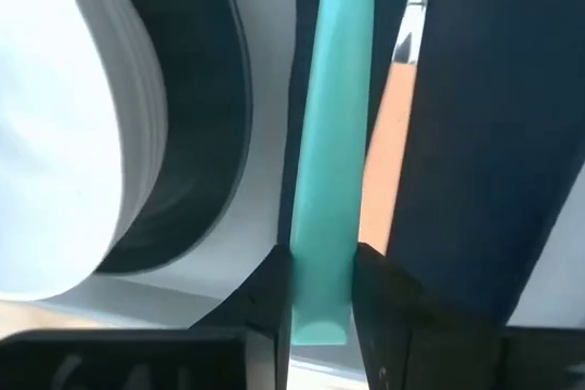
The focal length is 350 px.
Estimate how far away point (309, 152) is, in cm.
9.9
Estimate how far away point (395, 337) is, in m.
0.065
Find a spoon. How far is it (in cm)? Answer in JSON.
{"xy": [323, 174], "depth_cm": 9.8}
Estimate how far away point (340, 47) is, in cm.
9.3
